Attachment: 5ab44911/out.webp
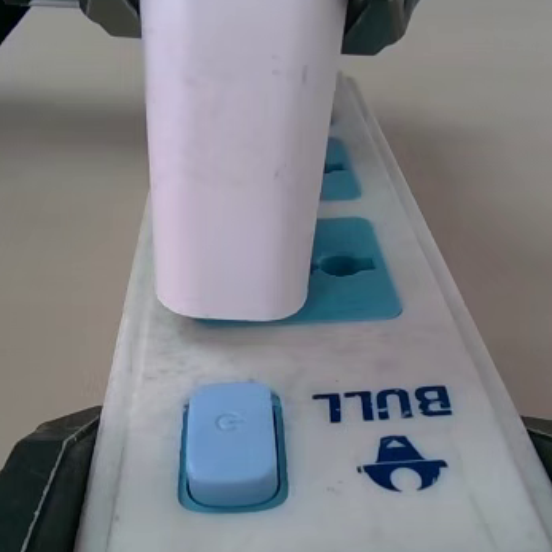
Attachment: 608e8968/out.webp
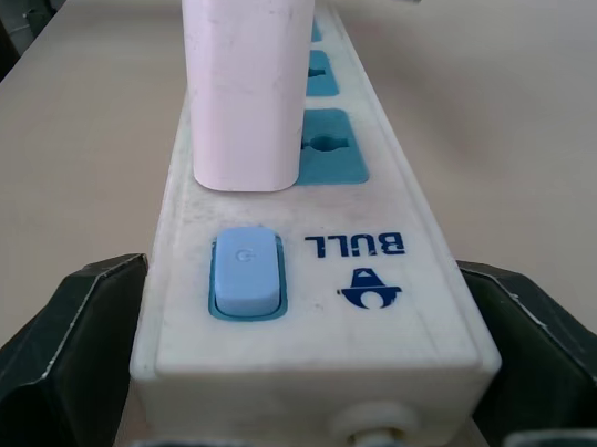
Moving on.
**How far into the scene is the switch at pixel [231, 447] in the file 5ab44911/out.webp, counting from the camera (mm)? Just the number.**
72

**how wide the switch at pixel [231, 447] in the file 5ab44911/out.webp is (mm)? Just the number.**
10

